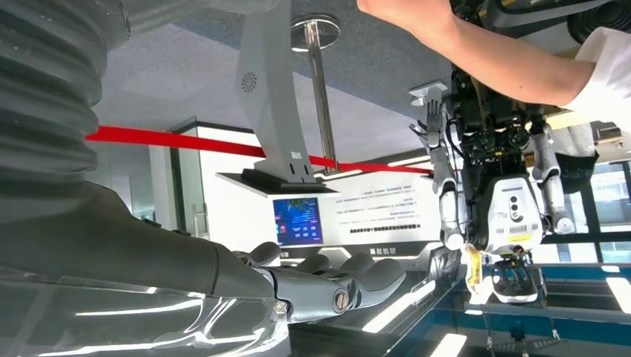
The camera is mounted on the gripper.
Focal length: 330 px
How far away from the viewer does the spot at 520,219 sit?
Close to 2195 mm.
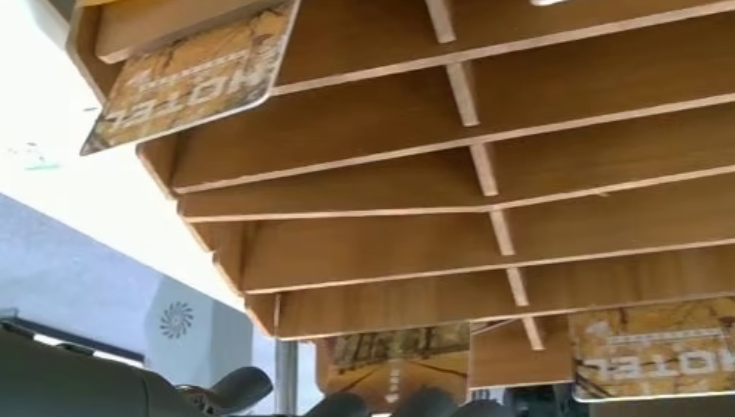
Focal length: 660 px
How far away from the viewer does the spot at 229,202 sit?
Close to 225 mm.
